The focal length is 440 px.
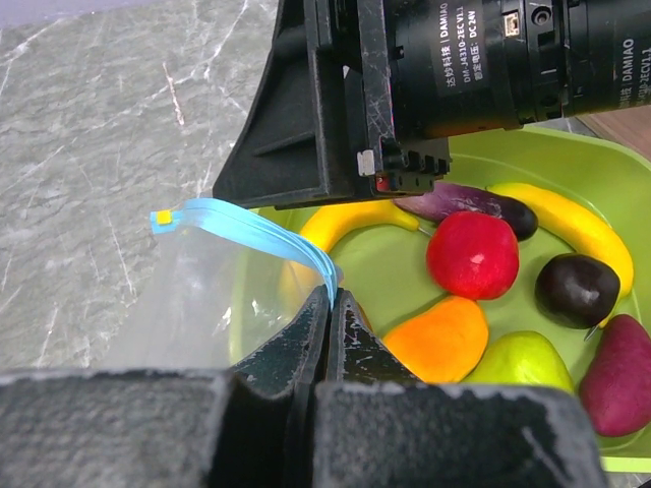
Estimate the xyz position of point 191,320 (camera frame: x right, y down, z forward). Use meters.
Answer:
(-0.113, 0.065, 0.380)

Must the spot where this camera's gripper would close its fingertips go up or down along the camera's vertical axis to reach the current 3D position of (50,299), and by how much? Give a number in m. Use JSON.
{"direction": "down", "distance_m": 0.029}

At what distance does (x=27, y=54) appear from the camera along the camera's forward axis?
0.529 meters

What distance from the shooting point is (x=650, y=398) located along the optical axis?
0.999ft

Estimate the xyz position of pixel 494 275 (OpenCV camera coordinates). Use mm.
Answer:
(132, 24, 332)

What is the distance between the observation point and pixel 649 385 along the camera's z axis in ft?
1.007

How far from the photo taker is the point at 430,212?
40.6 cm

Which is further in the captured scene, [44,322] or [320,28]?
[44,322]

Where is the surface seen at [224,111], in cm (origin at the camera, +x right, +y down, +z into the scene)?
(-11.1, -14.8, 49.6)

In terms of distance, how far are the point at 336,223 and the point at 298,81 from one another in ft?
0.702

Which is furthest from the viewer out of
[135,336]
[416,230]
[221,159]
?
[221,159]

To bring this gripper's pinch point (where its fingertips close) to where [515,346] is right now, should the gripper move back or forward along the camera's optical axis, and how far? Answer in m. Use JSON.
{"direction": "forward", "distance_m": 0.156}

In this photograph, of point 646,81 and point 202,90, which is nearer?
point 646,81

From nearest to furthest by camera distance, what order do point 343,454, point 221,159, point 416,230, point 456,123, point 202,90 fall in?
point 343,454 < point 456,123 < point 416,230 < point 221,159 < point 202,90

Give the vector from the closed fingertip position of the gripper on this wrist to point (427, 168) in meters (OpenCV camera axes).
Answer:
(0.042, -0.052, 0.045)

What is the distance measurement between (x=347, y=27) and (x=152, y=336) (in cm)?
30.3

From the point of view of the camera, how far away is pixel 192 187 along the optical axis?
445mm

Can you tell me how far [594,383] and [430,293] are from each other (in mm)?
146

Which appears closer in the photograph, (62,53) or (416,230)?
(416,230)

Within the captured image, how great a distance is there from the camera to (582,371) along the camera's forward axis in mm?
355

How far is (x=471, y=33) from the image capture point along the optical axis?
0.480 feet

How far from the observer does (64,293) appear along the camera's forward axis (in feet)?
1.273

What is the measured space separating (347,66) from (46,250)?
35.0cm

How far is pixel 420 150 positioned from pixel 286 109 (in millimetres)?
58

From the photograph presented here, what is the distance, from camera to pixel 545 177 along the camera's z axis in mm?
419

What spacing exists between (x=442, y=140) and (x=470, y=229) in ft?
0.503

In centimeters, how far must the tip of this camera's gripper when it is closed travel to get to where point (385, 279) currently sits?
25.3
